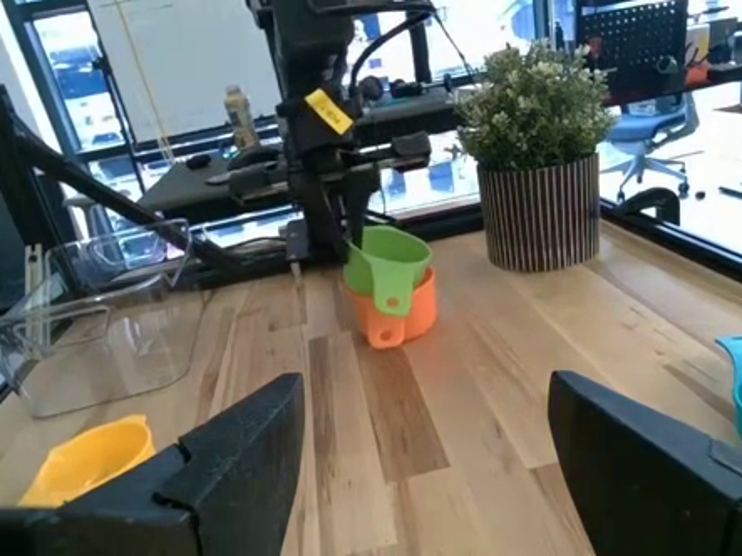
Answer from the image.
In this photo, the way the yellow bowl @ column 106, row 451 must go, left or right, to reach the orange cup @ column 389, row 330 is right.
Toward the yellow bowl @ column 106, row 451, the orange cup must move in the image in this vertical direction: down.
